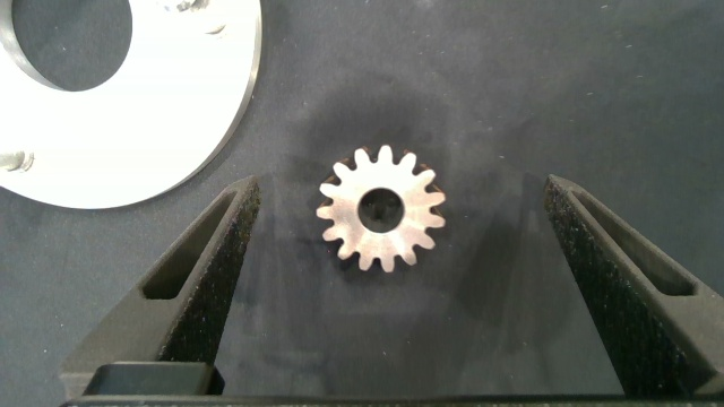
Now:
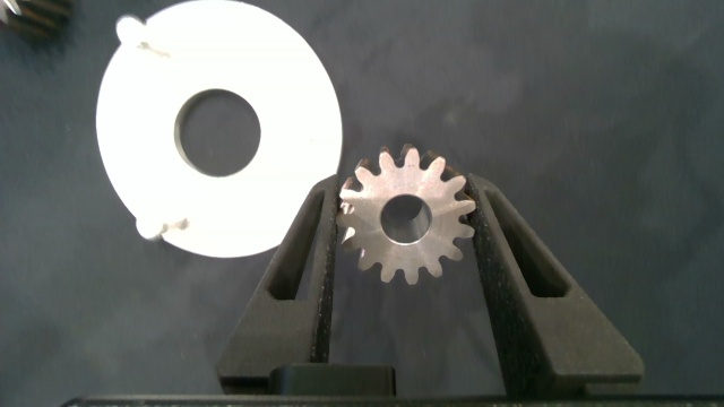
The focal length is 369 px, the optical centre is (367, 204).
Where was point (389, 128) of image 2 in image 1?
[333, 19]
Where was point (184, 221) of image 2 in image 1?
[21, 155]
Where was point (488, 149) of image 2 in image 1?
[483, 53]
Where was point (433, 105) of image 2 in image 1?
out of view
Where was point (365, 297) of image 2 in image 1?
[299, 274]
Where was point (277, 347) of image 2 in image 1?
on the gripper
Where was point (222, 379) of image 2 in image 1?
on the gripper
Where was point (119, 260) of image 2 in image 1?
out of view
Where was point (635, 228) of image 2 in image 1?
[696, 180]
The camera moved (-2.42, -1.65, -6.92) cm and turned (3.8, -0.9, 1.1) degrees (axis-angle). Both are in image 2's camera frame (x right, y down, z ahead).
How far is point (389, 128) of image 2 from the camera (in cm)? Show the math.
Same point in image 1: (333, 19)
Lens distortion: small
Corrected for the turn = (333, 19) rotated by (-3.8, 0.9, -1.1) degrees = (337, 50)
Disparity in y = 50 - 128 = -78 px
Pixels from centre = 50 - 204 = -154 px
Depth = (focal length × move down - pixels from centre × move ahead) / disparity = (369 × (-1.65) - (-154) × (-6.92)) / (-78) = (-608.85 - 1065.68) / (-78) = -1674.53 / (-78) = 21.5 cm
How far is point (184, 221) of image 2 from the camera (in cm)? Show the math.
Same point in image 1: (21, 155)
Lens distortion: small
Corrected for the turn = (21, 155) rotated by (-3.8, 0.9, -1.1) degrees = (33, 187)
Disparity in x = 33 - 184 = -151 px
Pixels from centre = 33 - 367 = -334 px
Depth = (focal length × move right - pixels from centre × move ahead) / disparity = (369 × (-2.42) - (-334) × (-6.92)) / (-151) = (-892.98 - 2311.28) / (-151) = -3204.26 / (-151) = 21.2 cm
